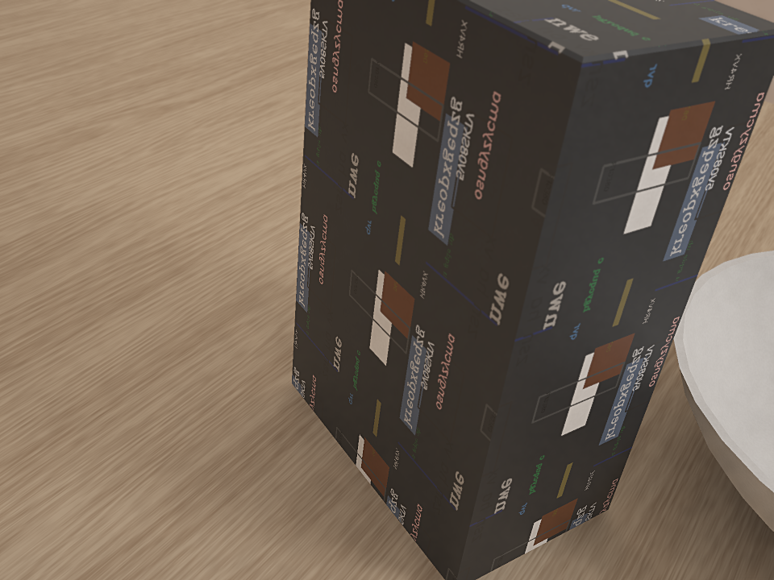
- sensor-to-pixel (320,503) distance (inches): 10
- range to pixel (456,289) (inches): 8
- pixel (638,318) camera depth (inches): 8
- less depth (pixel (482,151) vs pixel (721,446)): pixel (482,151)
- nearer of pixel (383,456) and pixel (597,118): pixel (597,118)
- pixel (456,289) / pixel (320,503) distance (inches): 4
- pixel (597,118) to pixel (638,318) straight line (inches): 3
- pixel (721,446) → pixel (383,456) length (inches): 4
